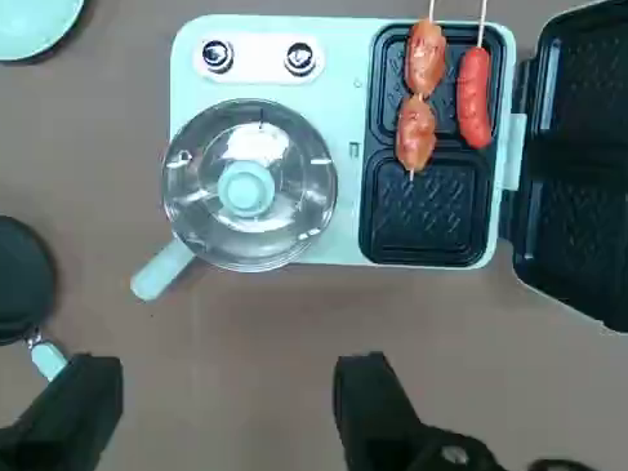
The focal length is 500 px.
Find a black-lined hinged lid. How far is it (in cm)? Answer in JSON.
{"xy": [601, 168], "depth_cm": 40.2}
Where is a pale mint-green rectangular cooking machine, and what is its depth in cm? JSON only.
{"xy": [343, 143], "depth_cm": 52.2}
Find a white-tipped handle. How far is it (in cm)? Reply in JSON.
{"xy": [48, 359], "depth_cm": 60.2}
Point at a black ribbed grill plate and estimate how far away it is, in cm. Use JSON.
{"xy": [433, 203], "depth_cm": 52.8}
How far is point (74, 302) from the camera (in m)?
0.62
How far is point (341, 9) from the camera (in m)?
0.55
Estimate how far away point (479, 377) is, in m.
0.60
